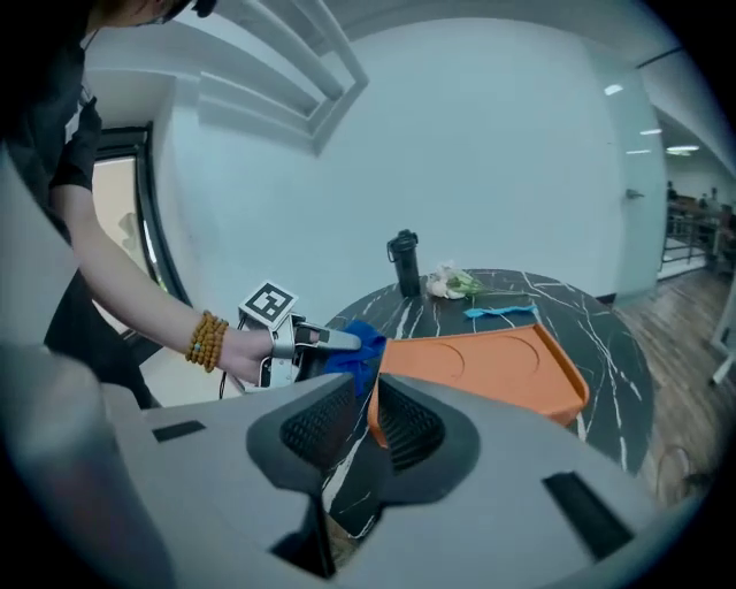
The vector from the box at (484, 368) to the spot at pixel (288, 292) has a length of 29.8 cm.
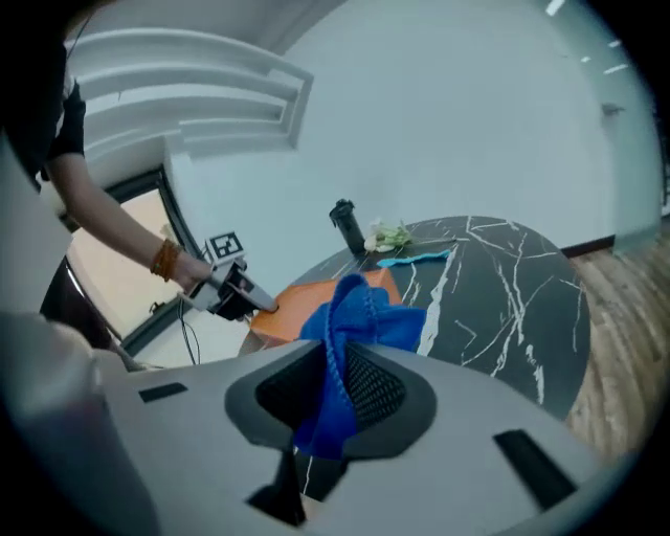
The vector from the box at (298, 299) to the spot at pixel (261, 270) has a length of 69.6 cm.
